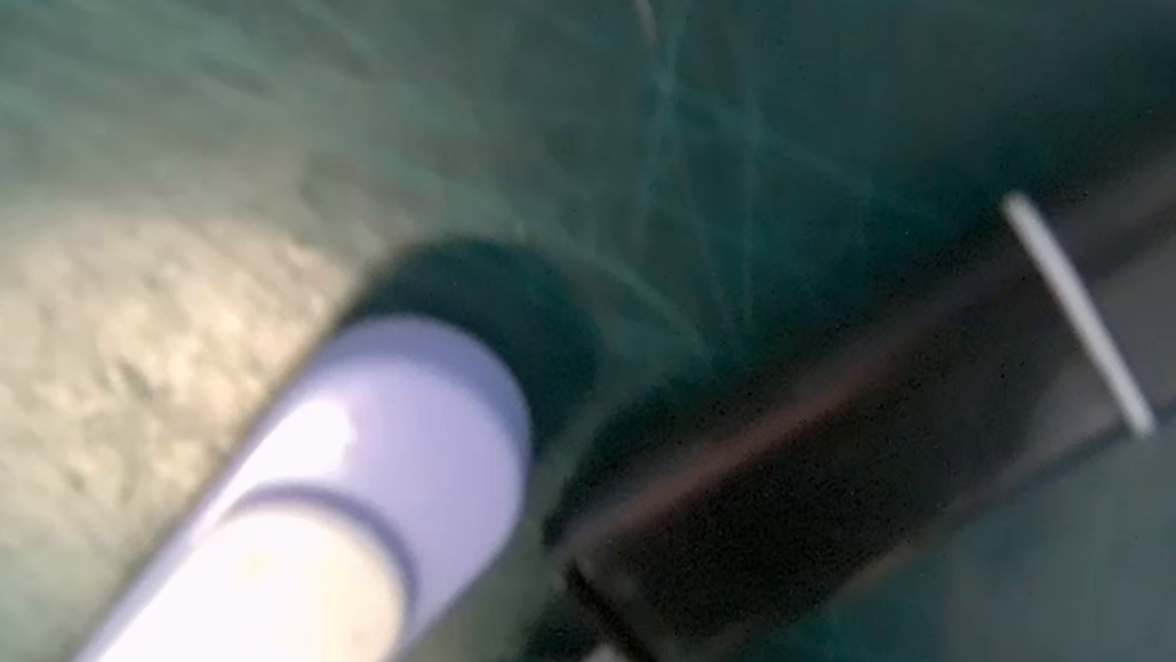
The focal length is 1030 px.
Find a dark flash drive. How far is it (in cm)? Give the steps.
Position in the image: (1138, 281)
Edge pixels: (905, 286), (1019, 488)
Size in pixels = sqrt((1019 - 905)**2 + (488 - 286)**2) = 232 px
Real size ~ 1.5 cm
Depth = focal length * real size / size in pixels = 1030 * 1.5 / 232 = 6.7 cm
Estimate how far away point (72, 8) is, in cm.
7.0
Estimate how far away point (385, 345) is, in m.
0.07
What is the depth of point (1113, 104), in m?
0.07
